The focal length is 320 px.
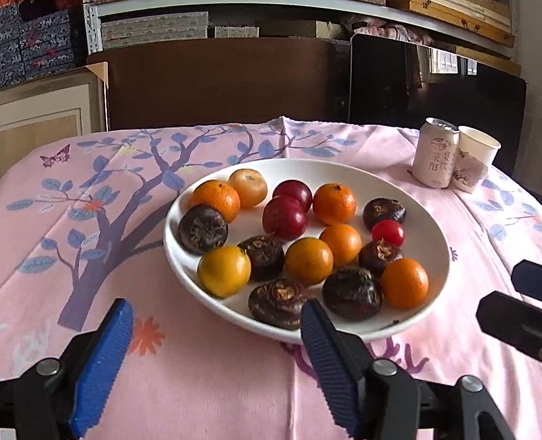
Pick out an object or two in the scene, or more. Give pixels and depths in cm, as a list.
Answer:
- cherry tomato (387, 232): 28.0 cm
- paper cup (474, 158): 39.2 cm
- white plate (435, 241): 27.2 cm
- drink can (435, 152): 40.0 cm

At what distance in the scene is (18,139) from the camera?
894 millimetres

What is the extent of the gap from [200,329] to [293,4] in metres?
1.126

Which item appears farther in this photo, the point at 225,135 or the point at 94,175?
the point at 225,135

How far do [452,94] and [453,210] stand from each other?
98.4 cm

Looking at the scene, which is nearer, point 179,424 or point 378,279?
point 179,424

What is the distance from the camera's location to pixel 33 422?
0.043 metres

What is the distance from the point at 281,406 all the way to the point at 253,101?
3.470 feet

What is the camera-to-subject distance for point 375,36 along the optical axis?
93.9 centimetres

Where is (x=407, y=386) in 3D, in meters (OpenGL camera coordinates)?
(0.037, -0.042, -0.069)

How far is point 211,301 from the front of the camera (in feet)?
0.628

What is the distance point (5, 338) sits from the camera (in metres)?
0.169

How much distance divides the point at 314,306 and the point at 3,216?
0.390 metres

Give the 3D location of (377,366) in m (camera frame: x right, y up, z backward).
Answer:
(0.031, -0.039, -0.078)

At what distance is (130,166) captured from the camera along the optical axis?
0.412 meters

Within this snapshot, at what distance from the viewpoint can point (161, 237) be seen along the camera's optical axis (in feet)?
0.951

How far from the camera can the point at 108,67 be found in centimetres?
93.1

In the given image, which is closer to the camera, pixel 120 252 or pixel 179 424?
pixel 179 424
